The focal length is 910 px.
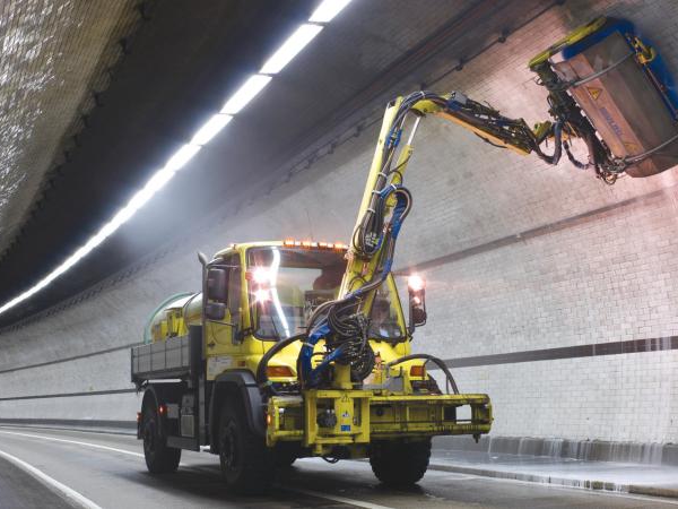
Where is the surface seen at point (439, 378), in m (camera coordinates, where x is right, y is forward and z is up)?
(1.91, 17.34, -2.37)

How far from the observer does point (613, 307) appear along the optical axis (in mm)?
13068

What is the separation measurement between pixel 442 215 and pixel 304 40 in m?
4.89

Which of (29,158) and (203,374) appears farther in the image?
(29,158)

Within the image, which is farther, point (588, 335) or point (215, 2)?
point (588, 335)

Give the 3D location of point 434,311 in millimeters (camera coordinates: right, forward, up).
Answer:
(1838, 17440, -1098)

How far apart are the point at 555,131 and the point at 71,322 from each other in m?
31.5

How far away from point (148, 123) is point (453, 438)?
7.68 meters

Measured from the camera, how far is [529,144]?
11.7 metres

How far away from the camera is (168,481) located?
1246cm

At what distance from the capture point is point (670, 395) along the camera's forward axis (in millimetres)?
11861

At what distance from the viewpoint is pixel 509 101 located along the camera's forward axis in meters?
12.7

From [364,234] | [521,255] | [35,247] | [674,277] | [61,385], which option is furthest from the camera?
[61,385]

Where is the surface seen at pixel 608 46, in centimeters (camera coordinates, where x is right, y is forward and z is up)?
(297, 995, 229)

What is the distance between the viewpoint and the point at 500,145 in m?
12.1

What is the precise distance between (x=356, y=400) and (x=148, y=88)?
6704 millimetres

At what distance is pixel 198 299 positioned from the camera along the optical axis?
12.5 meters

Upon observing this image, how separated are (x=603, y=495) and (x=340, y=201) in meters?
10.0

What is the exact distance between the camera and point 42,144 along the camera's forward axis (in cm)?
1573

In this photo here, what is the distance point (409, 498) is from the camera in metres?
9.65

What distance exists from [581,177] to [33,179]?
35.4ft

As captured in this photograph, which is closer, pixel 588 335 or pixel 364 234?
pixel 364 234

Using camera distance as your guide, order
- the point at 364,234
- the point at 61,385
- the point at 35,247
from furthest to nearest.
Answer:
the point at 61,385 > the point at 35,247 > the point at 364,234
